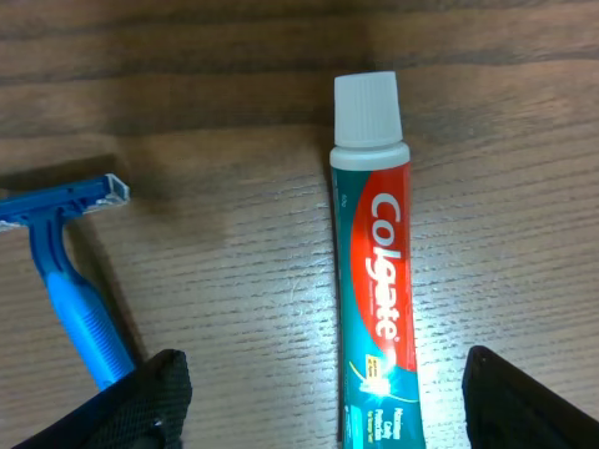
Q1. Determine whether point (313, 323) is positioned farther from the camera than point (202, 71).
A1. yes

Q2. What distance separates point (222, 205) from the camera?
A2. about 129mm

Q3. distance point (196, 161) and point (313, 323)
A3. about 68mm

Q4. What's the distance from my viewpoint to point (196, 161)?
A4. about 124mm

